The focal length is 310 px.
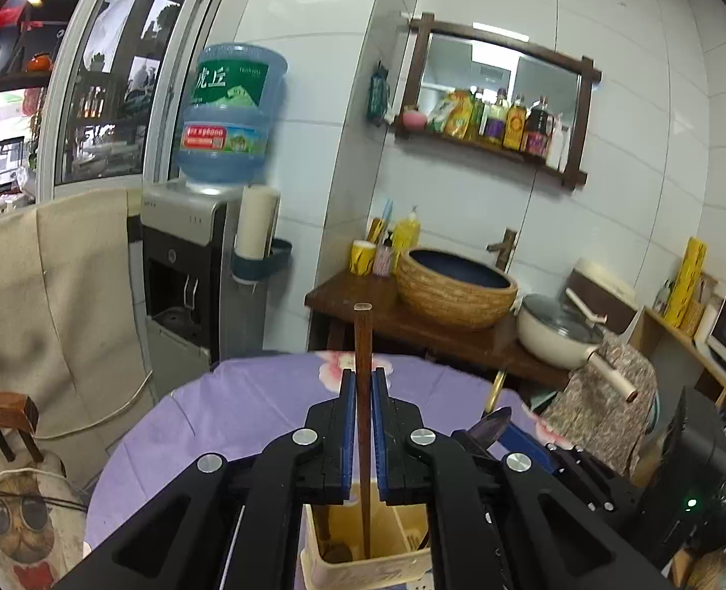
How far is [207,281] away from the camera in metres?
0.702

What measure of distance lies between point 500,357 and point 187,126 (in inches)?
40.07

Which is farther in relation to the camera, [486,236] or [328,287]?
[486,236]

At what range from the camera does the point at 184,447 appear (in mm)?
326

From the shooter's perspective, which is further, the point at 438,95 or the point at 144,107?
the point at 438,95

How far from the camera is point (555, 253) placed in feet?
3.365

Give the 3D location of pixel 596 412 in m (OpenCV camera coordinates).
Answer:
(0.669, 0.335, 0.654)

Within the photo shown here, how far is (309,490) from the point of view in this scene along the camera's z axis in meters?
0.065

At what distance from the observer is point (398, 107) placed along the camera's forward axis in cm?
102.7

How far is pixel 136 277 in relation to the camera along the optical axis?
2.549ft

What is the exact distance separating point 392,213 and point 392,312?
1.597ft

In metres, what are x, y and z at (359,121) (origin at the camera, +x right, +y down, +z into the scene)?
(-0.012, -0.520, 0.824)

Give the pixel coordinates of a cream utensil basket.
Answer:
(365, 576)

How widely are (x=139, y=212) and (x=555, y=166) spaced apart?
1.357 m

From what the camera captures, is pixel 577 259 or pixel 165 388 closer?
pixel 165 388

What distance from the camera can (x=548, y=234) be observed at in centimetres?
101.5

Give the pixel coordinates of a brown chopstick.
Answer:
(362, 341)

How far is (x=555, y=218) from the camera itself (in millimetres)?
988

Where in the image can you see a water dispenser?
[189,281]

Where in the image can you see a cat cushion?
[17,522]

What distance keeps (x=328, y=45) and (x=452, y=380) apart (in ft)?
3.100
